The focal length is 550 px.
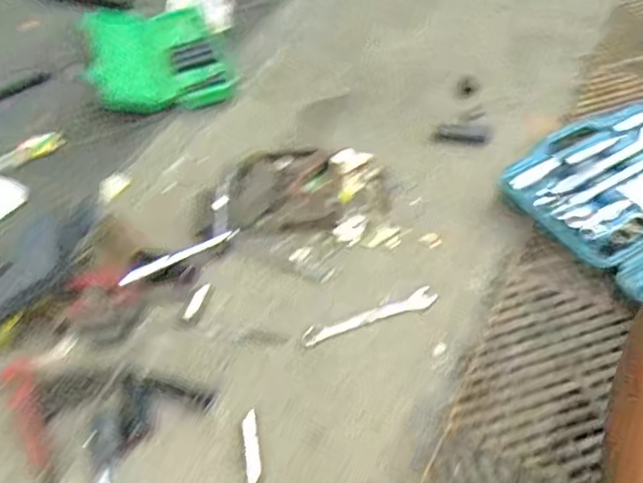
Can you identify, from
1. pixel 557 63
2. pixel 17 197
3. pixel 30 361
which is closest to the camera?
pixel 30 361

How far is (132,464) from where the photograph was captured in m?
0.524

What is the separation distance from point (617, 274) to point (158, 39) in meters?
0.788

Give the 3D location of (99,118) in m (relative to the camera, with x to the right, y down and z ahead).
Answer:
(-0.350, -0.195, 0.873)

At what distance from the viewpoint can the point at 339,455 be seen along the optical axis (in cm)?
52.6

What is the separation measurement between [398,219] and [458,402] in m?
0.244

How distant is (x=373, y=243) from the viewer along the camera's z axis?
679 millimetres

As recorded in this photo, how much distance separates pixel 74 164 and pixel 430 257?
1.808ft

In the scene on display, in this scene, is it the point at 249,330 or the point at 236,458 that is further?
the point at 249,330

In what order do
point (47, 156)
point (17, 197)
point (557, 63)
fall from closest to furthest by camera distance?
point (17, 197) < point (47, 156) < point (557, 63)

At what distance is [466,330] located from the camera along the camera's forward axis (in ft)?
1.923

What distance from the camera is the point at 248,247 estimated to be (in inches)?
26.73

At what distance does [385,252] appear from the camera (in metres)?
0.670

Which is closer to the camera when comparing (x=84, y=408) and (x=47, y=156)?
(x=84, y=408)

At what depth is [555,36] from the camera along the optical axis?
38.11 inches

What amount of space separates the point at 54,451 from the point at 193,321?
0.608 feet

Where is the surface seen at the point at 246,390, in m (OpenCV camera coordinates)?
(-0.076, 0.151, 0.562)

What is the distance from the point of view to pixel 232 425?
0.546 m

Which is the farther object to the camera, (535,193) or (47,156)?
(47,156)

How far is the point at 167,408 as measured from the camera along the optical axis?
552 mm

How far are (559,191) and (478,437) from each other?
30.5 centimetres

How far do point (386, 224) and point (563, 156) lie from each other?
0.763 ft

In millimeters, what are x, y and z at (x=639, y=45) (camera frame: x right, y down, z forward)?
(527, -325, 917)
